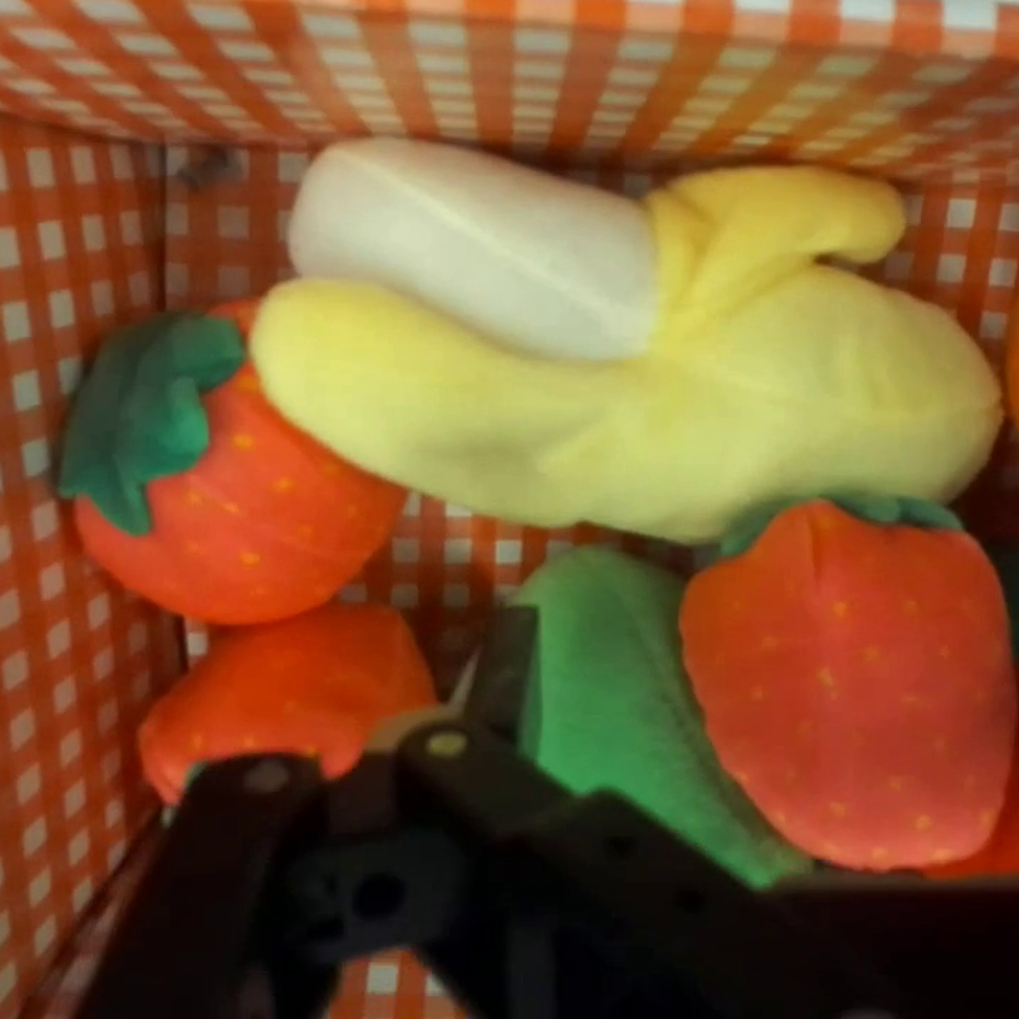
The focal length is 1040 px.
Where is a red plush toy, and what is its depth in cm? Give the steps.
Location: (839, 623)
Opposite edges: (700, 701), (1011, 667)
Size in the image = √((1011 − 700)² + (701 − 667)²) = 313 px
True size ≈ 4.6 cm
Distance = focal length × true size ÷ size in the image = 1040 × 4.6 ÷ 313 = 15.3 cm
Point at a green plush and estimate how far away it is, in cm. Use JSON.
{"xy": [611, 722], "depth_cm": 17.2}
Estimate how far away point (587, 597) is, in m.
0.18
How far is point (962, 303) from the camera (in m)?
0.21
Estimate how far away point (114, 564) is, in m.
0.17
